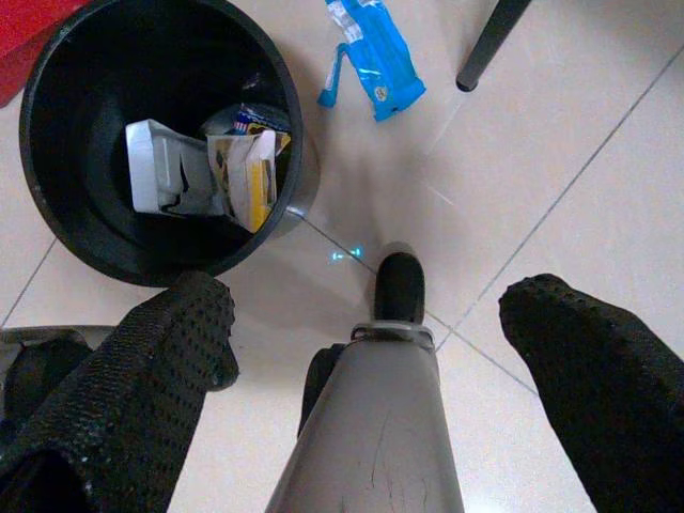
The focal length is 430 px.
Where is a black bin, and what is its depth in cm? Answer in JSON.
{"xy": [126, 61], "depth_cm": 42.9}
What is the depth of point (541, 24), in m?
0.546
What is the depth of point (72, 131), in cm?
43.2
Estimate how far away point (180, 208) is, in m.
0.530
